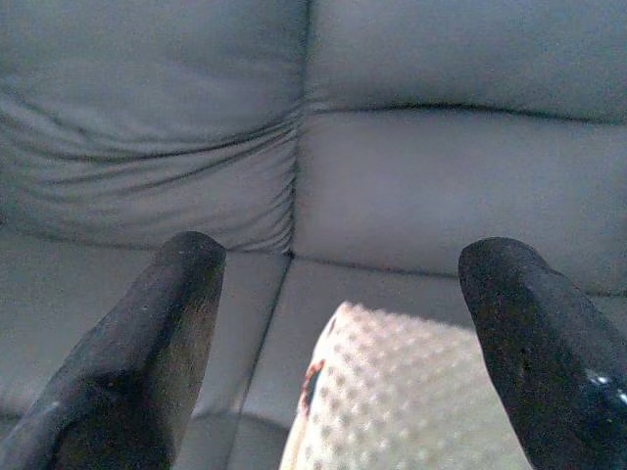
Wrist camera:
**Question:** What's the camera's distance to the surface at (299, 357)?
**Answer:** approximately 49.6 cm

**Question:** How far off is the surface at (221, 133) from whoever took this picture?
**Answer:** approximately 61.3 cm

**Question:** Along the viewing direction, how far away is the surface at (375, 151)?
**Answer:** approximately 61.7 cm

**Question:** What's the distance from my viewpoint to the surface at (155, 144)?
**Answer:** approximately 60.9 cm

**Question:** What's the depth of the surface at (350, 322) in this frame?
**Answer:** approximately 46.0 cm

**Question:** What distance separates the surface at (170, 400) from the camera?
**Answer:** approximately 6.6 cm

**Question:** Taking depth into account, what's the distance between the surface at (170, 400) and the surface at (350, 322)?
**Answer:** approximately 40.5 cm

